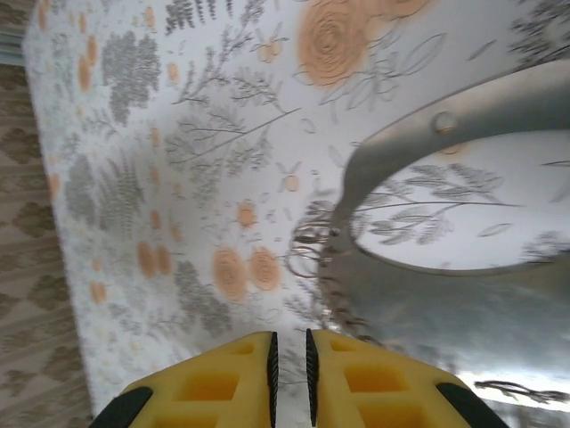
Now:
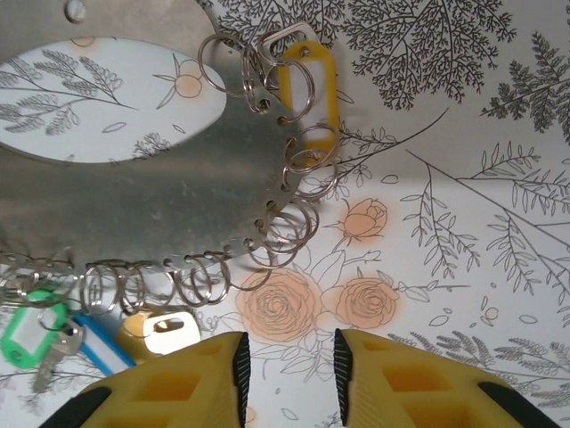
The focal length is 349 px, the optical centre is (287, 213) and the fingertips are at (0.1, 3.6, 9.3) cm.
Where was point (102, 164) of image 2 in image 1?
[483, 271]
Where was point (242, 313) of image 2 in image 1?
out of view
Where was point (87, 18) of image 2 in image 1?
[456, 126]
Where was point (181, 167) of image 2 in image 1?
out of view
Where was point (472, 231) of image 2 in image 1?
out of view
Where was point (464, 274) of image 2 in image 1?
out of view
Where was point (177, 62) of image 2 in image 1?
out of view
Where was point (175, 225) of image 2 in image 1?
out of view
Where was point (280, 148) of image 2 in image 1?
out of view
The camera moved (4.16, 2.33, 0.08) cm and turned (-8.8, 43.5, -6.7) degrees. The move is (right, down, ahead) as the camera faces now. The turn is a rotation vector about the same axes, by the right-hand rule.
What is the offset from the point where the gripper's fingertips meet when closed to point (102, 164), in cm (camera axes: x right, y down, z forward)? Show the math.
In image 1: (483, 271)
Lens distortion: small
Without the rotation = (483, 271) rotated by (8.8, -43.5, 6.7) degrees = (194, 216)
Parallax in x = 194 - 102 = 92 px
Pixels from centre = 194 - 287 = -93 px
Depth = (focal length * move right - pixels from centre * move ahead) / parallax = (349 * 4.16 - (-93) * 0.08) / 92 = (1451.84 - (-7.44)) / 92 = 1459.28 / 92 = 15.9 cm
Right of the camera = (x - centre x) * depth / focal length = (102 - 287) * 15.9 / 349 = -8.4 cm
Down from the camera = (y - centre y) * depth / focal length = (164 - 213) * 15.9 / 349 = -2.2 cm
Offset = (right, down, depth) - fingertips = (-8.4, -2.2, 15.9) - (0.1, 3.6, 9.3) = (-8.5, -5.8, 6.6) cm
If I closed now, would that point be between the fingertips? no
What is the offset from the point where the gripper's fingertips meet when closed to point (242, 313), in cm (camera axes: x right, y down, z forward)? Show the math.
In image 1: out of view, so can't triangulate
Depth by eye: about 16.5 cm
Right of the camera = (x - centre x) * depth / focal length = (242 - 287) * 16.5 / 349 = -2.1 cm
Down from the camera = (y - centre y) * depth / focal length = (313 - 213) * 16.5 / 349 = 4.7 cm
Offset = (right, down, depth) - fingertips = (-2.1, 4.7, 16.5) - (0.1, 3.6, 9.3) = (-2.2, 1.1, 7.2) cm
If I closed now, would that point be between the fingertips? no
